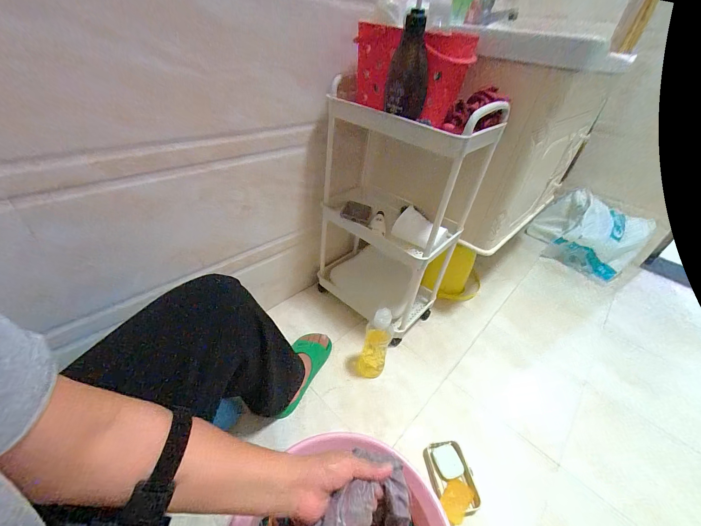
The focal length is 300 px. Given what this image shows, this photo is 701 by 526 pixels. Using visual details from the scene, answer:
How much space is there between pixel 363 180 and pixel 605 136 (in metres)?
1.09

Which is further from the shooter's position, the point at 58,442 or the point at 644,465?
the point at 644,465

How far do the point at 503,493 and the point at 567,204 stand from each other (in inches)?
46.87

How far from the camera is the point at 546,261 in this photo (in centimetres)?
134.5

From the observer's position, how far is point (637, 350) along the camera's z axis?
985 millimetres

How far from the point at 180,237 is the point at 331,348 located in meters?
0.49

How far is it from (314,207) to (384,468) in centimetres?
68.0

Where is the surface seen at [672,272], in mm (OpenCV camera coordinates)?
(1464, 45, 1342)

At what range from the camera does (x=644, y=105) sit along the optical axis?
108.8 centimetres

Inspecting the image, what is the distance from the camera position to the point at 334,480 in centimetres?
34.4

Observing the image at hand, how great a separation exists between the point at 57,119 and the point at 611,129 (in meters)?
1.69

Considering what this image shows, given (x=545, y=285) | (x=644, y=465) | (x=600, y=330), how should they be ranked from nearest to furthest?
(x=644, y=465) < (x=600, y=330) < (x=545, y=285)

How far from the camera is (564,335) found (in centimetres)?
100.6

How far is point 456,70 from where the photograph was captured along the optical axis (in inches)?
22.68

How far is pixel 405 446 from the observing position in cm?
69.5

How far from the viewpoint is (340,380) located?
2.624 feet

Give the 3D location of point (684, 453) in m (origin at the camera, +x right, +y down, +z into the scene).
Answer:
(0.855, 0.488, 0.756)

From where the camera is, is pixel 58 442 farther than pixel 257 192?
No

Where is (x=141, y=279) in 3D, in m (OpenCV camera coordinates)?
(-0.450, 0.035, 0.635)

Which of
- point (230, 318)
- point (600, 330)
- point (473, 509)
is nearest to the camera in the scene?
point (230, 318)

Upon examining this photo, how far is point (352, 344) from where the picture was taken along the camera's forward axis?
0.88m

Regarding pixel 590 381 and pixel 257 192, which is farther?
pixel 590 381

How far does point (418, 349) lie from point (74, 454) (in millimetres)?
808
